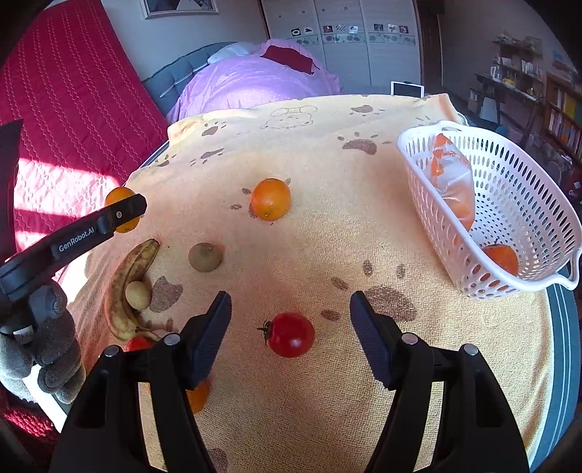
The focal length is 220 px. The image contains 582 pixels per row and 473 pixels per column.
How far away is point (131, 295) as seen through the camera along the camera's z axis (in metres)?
0.167

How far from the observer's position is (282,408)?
0.366 ft

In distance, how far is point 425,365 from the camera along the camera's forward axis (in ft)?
0.184

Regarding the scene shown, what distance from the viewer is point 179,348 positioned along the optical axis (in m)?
0.069

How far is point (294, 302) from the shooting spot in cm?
16.1

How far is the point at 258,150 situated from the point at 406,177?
20.3 cm

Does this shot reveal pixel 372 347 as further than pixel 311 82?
No

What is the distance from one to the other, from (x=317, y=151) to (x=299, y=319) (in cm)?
22.2

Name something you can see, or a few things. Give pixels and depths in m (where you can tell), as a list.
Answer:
- white basket (546, 204)
- tomato (291, 335): 0.123 m

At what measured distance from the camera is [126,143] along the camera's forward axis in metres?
0.774

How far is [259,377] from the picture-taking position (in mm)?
128

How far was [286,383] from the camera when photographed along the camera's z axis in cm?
12.2

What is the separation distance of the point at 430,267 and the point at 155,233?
298mm

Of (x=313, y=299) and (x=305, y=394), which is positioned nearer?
(x=305, y=394)

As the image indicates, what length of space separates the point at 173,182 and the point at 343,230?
26.9 cm

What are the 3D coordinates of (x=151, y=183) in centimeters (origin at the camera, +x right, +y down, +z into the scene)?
(-24.4, -9.9, 33.8)

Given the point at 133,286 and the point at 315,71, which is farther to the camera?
the point at 315,71

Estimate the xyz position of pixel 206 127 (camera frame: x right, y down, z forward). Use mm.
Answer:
(-192, -261, 453)
